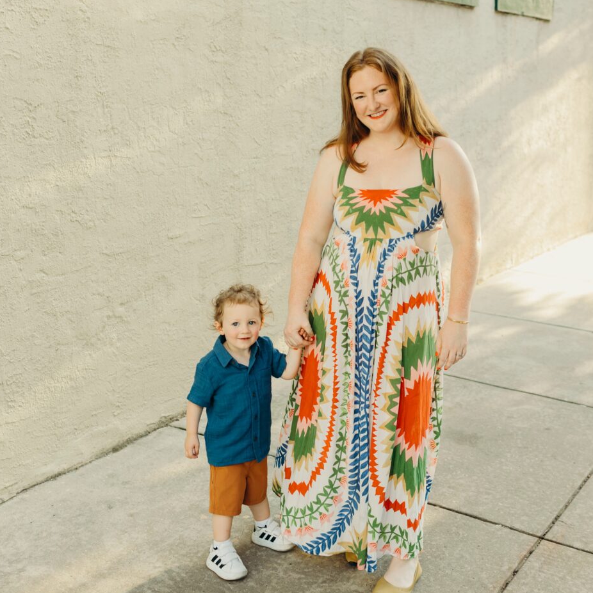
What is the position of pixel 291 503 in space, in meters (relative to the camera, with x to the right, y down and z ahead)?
(-0.02, 0.72, 2.98)

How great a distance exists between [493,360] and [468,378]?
36 centimetres

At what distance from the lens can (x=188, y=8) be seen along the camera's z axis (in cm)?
401

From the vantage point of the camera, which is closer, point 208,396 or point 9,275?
point 208,396

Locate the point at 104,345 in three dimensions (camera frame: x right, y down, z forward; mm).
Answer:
(-865, 221, 3870)

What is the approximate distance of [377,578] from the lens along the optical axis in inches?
117

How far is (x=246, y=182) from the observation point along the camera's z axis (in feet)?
14.9

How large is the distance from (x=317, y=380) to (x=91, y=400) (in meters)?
1.40

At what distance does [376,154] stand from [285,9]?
85.8 inches

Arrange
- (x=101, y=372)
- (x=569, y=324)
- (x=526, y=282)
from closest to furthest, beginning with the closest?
(x=101, y=372), (x=569, y=324), (x=526, y=282)

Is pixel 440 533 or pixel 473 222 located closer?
pixel 473 222

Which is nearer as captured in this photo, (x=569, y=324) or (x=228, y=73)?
(x=228, y=73)

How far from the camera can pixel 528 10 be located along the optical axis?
7.27 meters

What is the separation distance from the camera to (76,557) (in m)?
3.11

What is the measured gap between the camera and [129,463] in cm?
386

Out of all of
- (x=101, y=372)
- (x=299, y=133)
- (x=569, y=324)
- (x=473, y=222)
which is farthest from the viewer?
(x=569, y=324)

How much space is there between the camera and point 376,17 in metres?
5.40

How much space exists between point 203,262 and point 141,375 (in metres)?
0.65

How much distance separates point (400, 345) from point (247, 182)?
79.4 inches

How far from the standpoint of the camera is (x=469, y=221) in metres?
2.68

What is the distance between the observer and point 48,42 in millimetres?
3387

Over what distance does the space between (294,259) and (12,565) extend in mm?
1489

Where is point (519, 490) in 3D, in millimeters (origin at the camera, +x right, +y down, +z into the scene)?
(939, 820, 3607)
